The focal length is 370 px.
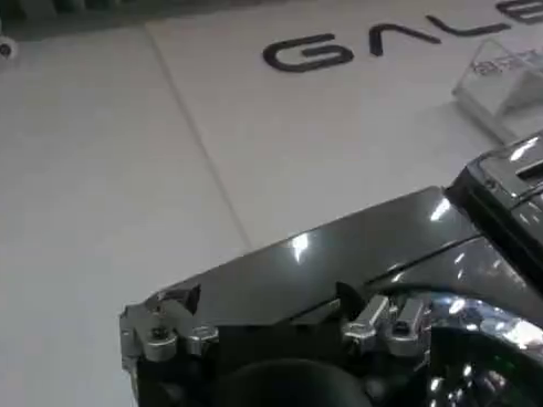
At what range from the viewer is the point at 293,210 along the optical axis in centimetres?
165.8

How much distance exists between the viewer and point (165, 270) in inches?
55.92

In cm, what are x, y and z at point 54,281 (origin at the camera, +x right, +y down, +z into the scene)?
(-83.1, 29.8, 135.2)

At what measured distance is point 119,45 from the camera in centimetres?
236.6

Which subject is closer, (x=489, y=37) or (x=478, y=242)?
(x=478, y=242)

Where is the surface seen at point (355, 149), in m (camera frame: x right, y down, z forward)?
(0.437, -0.280, 1.936)

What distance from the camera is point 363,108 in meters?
2.160

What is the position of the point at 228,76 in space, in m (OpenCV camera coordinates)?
(-0.268, -0.779, 2.245)

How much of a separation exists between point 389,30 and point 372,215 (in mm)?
2543

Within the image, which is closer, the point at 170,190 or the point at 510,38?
the point at 170,190

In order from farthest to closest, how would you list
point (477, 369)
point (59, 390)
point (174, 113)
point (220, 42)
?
point (220, 42)
point (174, 113)
point (59, 390)
point (477, 369)

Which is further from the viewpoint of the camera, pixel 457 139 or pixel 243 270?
pixel 457 139

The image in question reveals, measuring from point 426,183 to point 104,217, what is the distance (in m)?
1.521

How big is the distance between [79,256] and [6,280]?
269 mm

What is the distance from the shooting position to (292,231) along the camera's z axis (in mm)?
1584

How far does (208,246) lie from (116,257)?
1.210 feet

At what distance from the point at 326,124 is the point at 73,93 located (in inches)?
56.98

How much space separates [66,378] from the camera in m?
1.151

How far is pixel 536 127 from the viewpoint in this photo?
6.632 ft

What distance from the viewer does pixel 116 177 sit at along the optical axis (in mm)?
1687

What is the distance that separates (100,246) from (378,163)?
1375 millimetres

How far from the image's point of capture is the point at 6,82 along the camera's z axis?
2.047 m

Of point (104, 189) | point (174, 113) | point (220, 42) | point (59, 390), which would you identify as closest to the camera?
point (59, 390)
